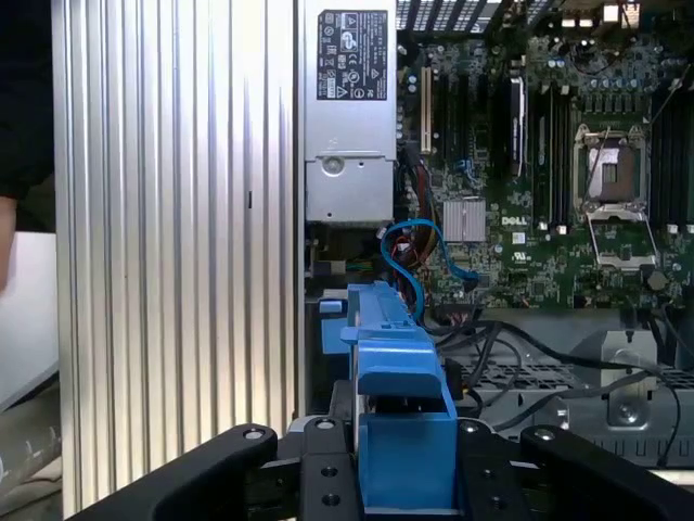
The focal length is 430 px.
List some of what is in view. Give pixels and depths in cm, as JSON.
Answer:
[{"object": "blue carrier", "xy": [399, 423], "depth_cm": 10.3}]

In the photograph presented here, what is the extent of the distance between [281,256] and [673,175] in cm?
42.4

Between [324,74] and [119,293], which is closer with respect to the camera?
[324,74]

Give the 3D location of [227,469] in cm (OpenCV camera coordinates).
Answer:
(-2.7, 4.7, 9.9)

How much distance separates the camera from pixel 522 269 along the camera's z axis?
1.494 ft

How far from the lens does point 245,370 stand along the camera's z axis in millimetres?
475

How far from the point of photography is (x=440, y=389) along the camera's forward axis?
10.5cm

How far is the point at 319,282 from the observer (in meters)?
0.354

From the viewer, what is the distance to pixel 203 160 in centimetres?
47.0

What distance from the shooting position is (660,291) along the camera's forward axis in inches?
17.85

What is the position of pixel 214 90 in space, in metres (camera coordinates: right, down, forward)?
(-0.145, -0.193, 0.469)

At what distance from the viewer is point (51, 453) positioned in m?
0.483

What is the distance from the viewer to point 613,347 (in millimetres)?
376

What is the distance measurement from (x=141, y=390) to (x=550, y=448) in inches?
18.51

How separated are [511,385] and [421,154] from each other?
24.2cm

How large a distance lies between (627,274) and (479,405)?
0.231 metres

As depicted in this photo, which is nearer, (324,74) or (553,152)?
(324,74)
